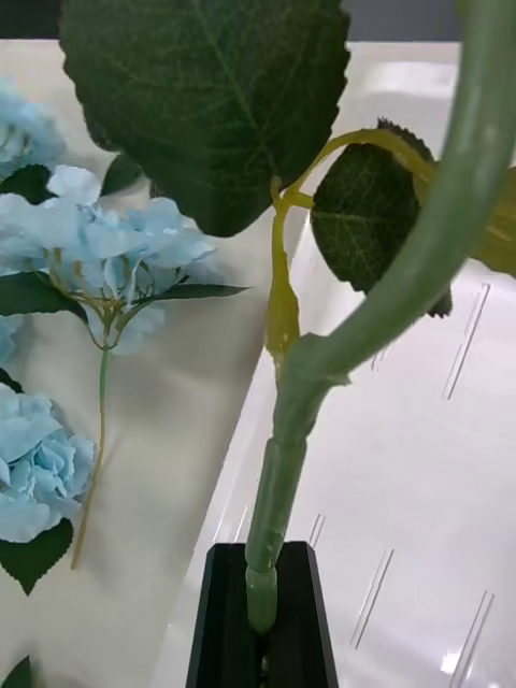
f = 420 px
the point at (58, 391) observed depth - 0.380 meters
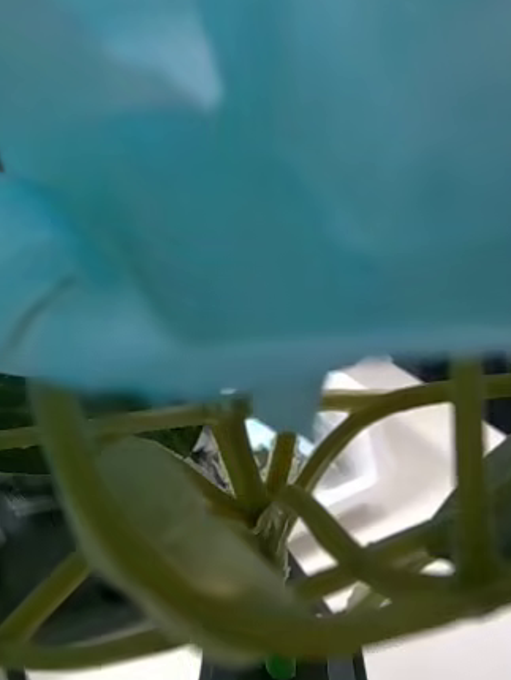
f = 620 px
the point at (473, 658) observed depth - 0.467 meters
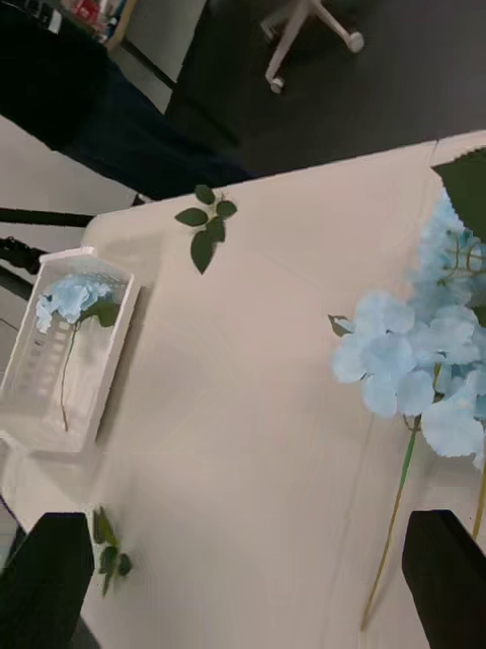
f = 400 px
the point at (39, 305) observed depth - 0.702 meters
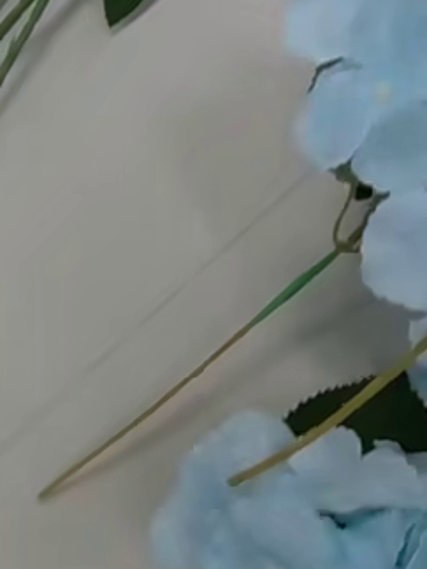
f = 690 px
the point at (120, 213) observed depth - 0.364 meters
